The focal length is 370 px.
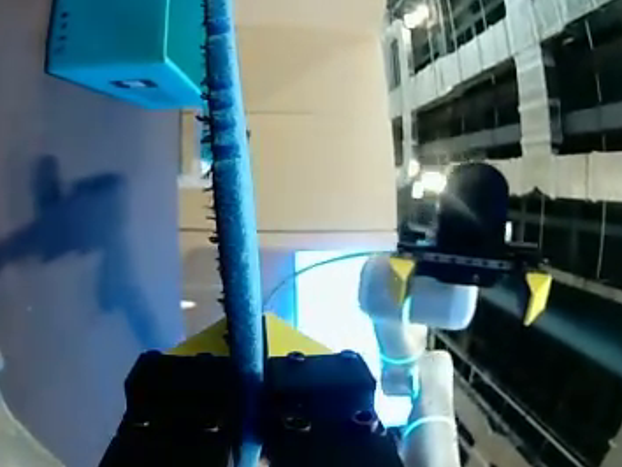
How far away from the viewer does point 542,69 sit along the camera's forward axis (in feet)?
12.724

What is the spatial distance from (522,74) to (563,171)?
1457mm

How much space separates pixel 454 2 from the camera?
5320 mm

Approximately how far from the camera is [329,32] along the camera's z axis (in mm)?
2498

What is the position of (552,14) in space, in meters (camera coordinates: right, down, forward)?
(3.251, -2.534, 3.396)

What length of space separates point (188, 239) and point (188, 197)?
27.6 centimetres

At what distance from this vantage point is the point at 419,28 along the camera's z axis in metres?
6.458

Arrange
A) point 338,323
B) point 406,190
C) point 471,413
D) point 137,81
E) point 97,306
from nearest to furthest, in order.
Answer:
1. point 137,81
2. point 97,306
3. point 338,323
4. point 471,413
5. point 406,190

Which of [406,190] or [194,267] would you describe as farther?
[406,190]

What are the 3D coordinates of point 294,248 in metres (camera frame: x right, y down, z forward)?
(-0.107, 0.097, 2.416)

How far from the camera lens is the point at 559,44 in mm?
3689

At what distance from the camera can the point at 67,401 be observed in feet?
1.183

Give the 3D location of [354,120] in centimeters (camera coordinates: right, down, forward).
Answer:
(31.1, -77.3, 248.6)

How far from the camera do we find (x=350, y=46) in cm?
250.9

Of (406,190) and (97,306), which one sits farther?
(406,190)

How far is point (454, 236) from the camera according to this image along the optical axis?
0.322 meters

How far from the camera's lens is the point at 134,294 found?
0.640 m

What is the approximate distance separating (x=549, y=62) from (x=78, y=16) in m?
5.382

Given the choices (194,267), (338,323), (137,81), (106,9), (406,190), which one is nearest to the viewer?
(106,9)

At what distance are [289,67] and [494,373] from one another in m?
5.802

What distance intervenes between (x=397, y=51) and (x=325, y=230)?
6.028 metres

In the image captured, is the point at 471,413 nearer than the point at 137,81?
No

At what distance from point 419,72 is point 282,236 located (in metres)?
5.954
